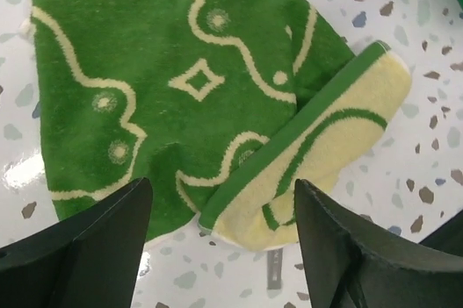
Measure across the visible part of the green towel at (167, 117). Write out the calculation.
Actual span: about 29.2 cm
Edge pixels: (42, 117), (389, 119)
Span in pixels = sqrt((389 - 42)^2 + (119 - 117)^2) = 347 px
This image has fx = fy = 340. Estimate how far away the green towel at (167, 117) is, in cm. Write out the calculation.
Depth = focal length * actual span / span in pixels = 340 * 29.2 / 347 = 28.6 cm
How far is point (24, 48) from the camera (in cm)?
28.3
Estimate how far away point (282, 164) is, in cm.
26.9
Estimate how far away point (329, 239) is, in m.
0.094
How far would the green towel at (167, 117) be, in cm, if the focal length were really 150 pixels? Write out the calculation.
Depth = focal length * actual span / span in pixels = 150 * 29.2 / 347 = 12.6 cm
